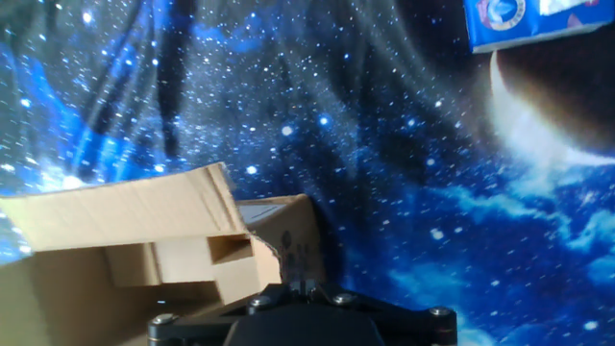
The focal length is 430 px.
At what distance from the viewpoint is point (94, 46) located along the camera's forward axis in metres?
0.477

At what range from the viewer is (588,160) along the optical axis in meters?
0.353

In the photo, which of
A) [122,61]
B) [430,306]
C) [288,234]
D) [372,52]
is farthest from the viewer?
[122,61]

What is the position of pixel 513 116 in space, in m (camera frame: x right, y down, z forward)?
(0.169, -0.043, 0.362)

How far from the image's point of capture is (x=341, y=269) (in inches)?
17.04

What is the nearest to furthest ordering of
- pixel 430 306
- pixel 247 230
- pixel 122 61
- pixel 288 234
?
pixel 247 230 → pixel 288 234 → pixel 430 306 → pixel 122 61

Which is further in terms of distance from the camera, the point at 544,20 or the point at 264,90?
the point at 264,90

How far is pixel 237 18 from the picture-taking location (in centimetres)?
42.2

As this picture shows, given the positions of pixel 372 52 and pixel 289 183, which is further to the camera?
pixel 289 183

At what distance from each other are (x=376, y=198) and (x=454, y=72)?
13.1 cm

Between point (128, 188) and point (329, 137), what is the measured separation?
0.190 meters

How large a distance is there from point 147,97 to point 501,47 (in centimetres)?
34.4

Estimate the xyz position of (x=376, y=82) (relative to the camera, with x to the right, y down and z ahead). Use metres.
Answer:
(0.059, -0.078, 0.392)

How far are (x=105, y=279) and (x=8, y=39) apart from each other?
31.2cm

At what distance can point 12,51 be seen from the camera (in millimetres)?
513

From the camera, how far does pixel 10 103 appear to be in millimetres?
528

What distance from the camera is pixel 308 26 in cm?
40.2

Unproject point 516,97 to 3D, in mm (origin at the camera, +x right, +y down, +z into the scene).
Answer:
(169, -59, 359)

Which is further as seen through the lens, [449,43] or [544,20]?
[449,43]

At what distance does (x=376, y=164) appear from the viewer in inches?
15.93

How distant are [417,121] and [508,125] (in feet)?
0.243

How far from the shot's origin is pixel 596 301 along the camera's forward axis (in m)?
0.371

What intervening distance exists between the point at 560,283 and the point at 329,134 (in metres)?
0.241
